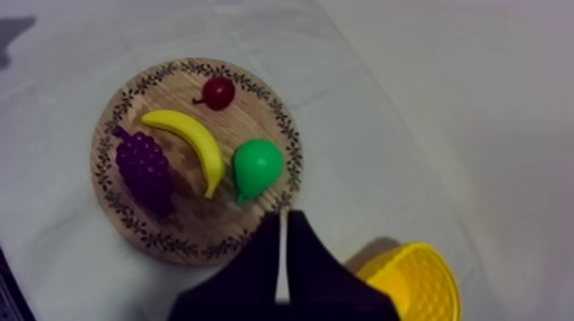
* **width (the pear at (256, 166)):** 6.5 centimetres
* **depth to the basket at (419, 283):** 49.0 centimetres
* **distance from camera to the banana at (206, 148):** 42.8 centimetres
